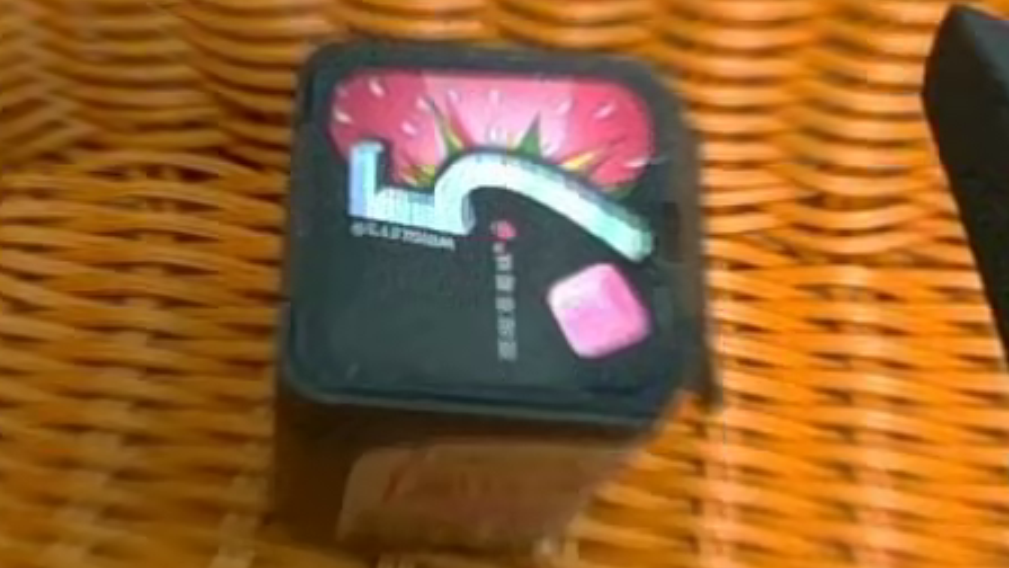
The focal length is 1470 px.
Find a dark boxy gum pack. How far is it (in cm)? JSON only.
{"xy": [496, 332], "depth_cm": 15.1}
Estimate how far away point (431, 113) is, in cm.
16.2
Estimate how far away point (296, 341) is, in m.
0.15
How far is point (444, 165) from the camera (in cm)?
15.9
